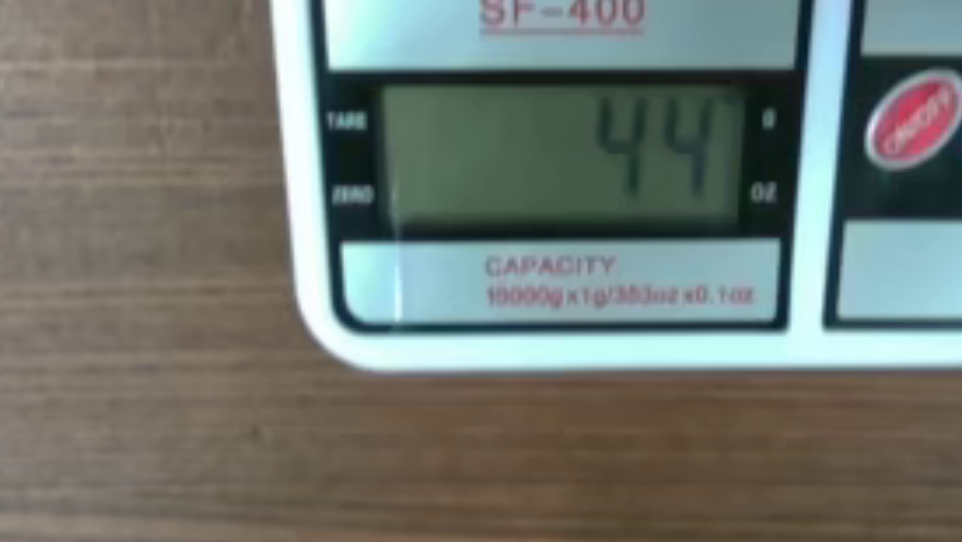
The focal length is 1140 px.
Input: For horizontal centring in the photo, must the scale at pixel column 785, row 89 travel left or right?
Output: Left.
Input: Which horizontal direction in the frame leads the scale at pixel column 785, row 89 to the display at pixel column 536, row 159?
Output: Left.
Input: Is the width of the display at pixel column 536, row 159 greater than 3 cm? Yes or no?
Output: No.
